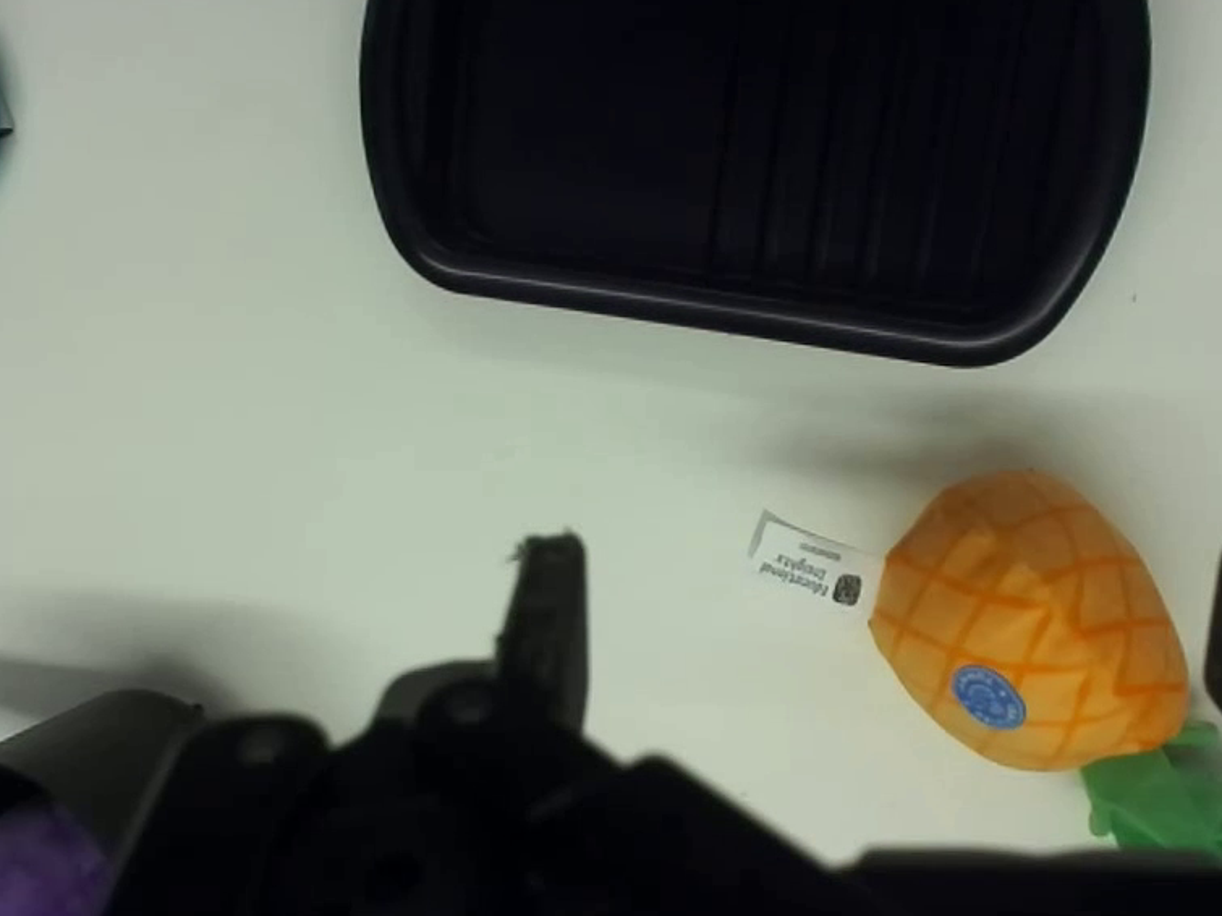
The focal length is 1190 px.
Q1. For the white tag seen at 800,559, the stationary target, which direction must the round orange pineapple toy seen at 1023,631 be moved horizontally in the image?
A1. left

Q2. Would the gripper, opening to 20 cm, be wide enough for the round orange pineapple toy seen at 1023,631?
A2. Yes.

